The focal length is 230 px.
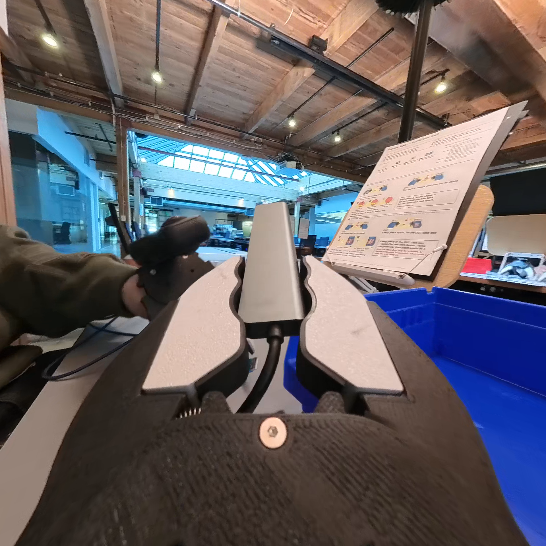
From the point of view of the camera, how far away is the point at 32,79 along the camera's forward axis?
376.4cm

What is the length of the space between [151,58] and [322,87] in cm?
268.0

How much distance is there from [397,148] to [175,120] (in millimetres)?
5666

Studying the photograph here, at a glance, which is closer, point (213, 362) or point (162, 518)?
point (162, 518)

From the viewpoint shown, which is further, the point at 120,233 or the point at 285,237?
the point at 120,233

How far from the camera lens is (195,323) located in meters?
0.082

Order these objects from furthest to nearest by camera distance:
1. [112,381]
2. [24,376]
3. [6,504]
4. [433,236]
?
[433,236], [24,376], [6,504], [112,381]

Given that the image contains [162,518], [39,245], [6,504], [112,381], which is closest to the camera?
[162,518]

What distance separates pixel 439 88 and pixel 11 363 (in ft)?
16.368

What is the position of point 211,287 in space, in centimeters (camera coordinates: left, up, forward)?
(2.7, -0.6, 10.1)

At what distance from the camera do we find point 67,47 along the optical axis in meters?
3.355

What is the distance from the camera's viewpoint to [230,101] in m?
4.408

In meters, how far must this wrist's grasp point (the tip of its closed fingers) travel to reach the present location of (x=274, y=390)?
0.165

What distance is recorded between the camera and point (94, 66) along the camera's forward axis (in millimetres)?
3709

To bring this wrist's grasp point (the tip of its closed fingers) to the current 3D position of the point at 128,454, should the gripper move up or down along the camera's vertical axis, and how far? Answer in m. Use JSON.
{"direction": "down", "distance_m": 0.045}

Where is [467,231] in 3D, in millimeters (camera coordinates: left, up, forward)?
(-351, 75, 414)

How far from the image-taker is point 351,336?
0.078 meters

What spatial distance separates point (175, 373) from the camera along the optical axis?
0.066m

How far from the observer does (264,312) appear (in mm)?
96

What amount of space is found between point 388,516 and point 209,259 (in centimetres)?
107.8

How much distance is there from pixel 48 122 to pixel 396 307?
21.903 feet

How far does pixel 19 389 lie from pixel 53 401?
74 millimetres

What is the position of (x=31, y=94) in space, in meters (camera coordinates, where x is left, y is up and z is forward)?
(4.054, 2.990, 3.844)

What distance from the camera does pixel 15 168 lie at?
4.078 metres

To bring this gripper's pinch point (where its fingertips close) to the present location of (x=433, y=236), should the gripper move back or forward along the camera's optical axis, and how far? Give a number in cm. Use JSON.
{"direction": "forward", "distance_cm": 31.1}

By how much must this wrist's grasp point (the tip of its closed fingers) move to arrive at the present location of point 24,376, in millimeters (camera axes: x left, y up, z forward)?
(282, -125, 115)
